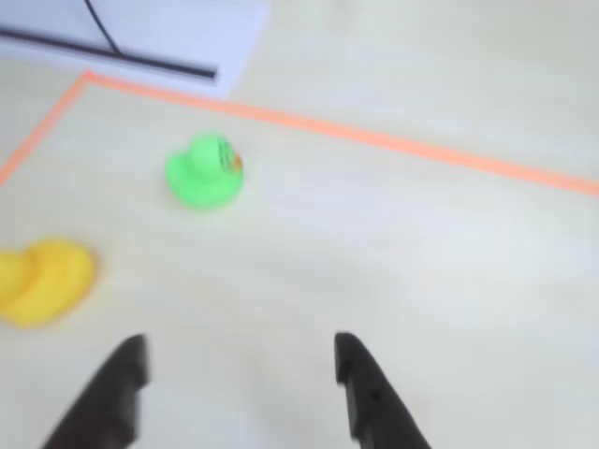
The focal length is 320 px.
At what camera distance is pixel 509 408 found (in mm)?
178

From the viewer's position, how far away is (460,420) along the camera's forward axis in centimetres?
17.6

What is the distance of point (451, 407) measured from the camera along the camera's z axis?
0.592 ft

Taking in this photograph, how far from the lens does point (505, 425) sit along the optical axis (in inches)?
6.83
